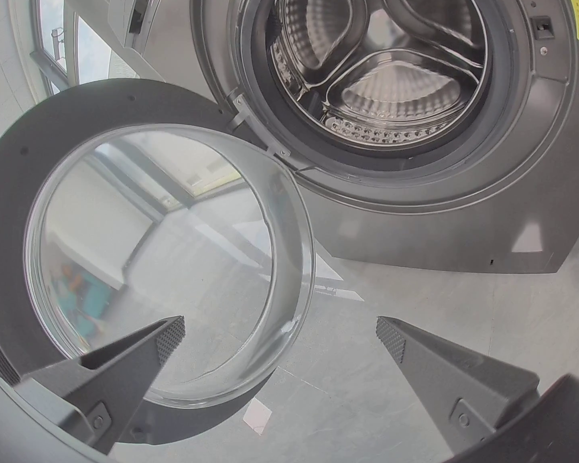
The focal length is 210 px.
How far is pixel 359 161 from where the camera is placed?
0.326 m

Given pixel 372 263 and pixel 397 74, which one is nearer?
pixel 397 74

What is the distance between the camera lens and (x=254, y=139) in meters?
0.317

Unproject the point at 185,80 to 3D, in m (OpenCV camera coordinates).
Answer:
(-0.176, -0.254, 0.273)

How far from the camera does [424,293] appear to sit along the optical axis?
44.0 cm

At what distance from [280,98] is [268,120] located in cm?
3.9

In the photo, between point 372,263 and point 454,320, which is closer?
point 454,320

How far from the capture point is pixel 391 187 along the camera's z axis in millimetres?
311

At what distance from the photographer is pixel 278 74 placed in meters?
0.270

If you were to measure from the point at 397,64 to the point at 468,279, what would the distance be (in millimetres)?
510

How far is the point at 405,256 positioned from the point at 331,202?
22.4 cm

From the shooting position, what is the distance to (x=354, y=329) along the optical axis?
497 millimetres

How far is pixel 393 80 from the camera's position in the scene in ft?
1.257

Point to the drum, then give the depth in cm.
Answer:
(383, 50), 33.3 cm

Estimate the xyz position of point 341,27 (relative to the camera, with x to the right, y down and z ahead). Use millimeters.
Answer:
(119, -438, 321)

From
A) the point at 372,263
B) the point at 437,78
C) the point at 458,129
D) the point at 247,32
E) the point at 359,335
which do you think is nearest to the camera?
the point at 247,32

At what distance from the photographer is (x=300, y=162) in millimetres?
352

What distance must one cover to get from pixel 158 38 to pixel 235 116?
0.613 ft

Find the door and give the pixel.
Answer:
[136,250]
